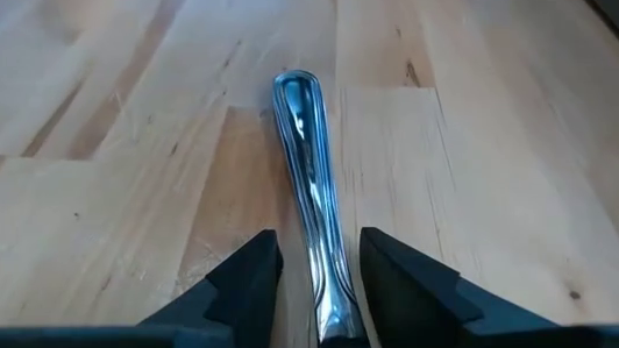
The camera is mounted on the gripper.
Say the depth of the handle at (310, 196). Round it.
Answer: ~10 cm
What's the distance between the spot at pixel (482, 303) and the handle at (310, 196)? Round it.
Answer: ~5 cm
Along the viewing direction, how far away is the spot at pixel (613, 126)? Round it.
Answer: ~14 cm
distance from the spot at pixel (613, 126) to the spot at pixel (502, 150)? Round it.
Answer: ~4 cm
I'd like to know which is nearer the camera: the spot at pixel (321, 183) or the spot at pixel (482, 303).
Answer: the spot at pixel (482, 303)
